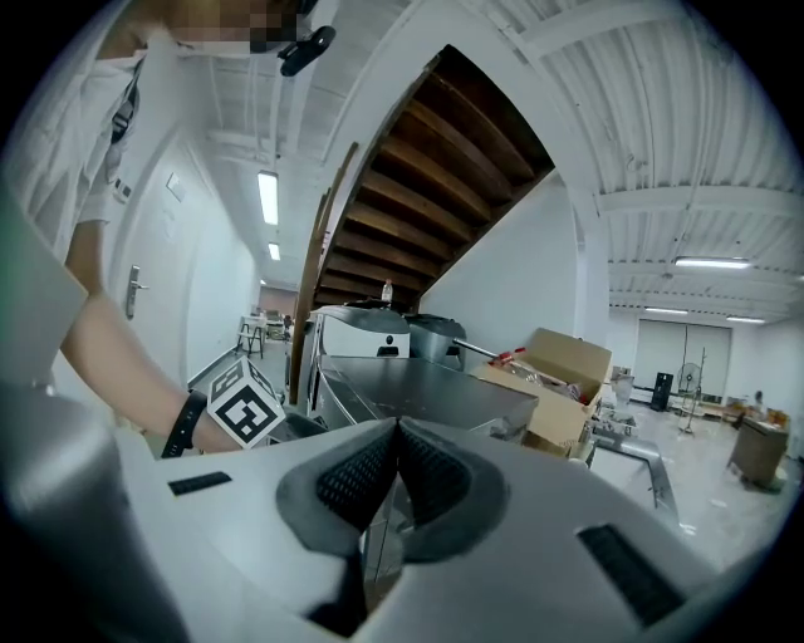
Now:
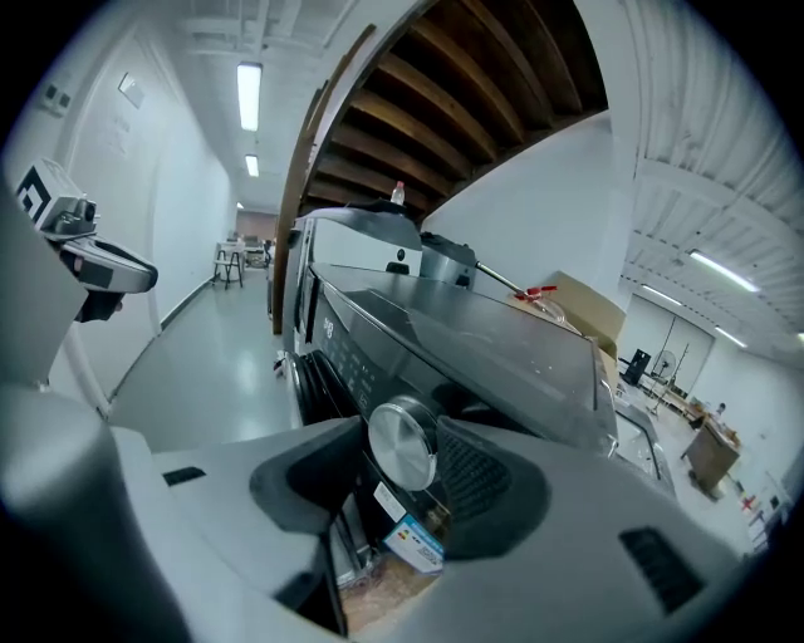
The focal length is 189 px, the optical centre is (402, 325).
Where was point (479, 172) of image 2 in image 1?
[459, 252]
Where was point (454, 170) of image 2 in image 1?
[437, 255]
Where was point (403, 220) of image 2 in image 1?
[390, 312]
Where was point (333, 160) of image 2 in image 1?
[339, 258]
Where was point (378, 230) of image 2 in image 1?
[369, 324]
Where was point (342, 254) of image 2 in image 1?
[342, 345]
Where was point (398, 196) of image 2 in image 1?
[388, 291]
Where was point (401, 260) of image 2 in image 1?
[390, 344]
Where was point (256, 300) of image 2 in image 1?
[275, 371]
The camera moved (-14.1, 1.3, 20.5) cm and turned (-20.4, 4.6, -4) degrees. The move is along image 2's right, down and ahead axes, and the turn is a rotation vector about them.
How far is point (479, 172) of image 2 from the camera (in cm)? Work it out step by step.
Same point in image 1: (459, 252)
Lens distortion: too large to triangulate
Depth ≈ 131.6 cm
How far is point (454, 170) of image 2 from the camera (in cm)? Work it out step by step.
Same point in image 1: (437, 255)
Lens distortion: too large to triangulate
Depth ≈ 129.0 cm
